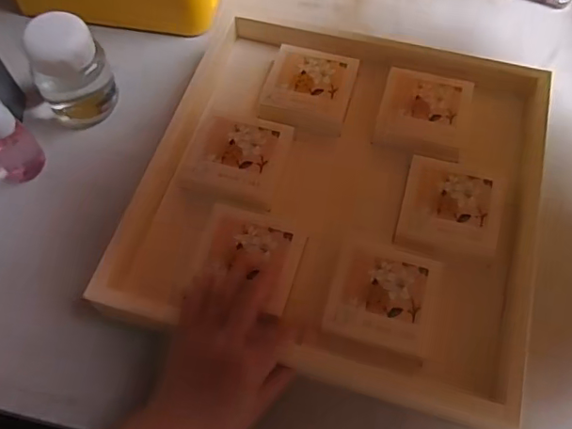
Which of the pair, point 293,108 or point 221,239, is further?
point 293,108

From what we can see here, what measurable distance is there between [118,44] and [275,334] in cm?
39.5

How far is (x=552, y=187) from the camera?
532mm

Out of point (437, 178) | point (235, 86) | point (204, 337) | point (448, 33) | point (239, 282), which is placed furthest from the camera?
point (448, 33)

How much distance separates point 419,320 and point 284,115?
235mm

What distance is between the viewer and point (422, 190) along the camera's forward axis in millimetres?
478

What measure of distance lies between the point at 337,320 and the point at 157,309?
0.166 metres

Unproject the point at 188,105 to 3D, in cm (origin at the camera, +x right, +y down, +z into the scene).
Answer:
(-9.7, -10.9, 53.1)

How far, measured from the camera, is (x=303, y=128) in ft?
1.690

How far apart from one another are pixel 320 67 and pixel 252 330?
0.290 metres

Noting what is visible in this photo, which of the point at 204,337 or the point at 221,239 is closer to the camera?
the point at 204,337

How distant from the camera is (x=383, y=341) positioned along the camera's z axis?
41.4 centimetres

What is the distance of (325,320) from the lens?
419 millimetres

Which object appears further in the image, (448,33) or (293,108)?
(448,33)

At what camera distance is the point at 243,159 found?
49.9 cm

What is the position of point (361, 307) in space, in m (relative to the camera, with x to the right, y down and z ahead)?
(0.061, 0.075, 0.426)

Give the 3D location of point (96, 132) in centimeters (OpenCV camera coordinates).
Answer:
(-20.8, -9.1, 58.6)

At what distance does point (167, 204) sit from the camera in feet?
1.647

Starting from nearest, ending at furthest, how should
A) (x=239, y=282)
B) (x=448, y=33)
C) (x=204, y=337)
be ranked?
(x=204, y=337), (x=239, y=282), (x=448, y=33)

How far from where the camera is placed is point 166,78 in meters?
0.622

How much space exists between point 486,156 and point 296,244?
0.652ft

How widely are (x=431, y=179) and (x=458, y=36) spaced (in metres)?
0.262

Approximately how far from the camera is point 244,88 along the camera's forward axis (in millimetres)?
567
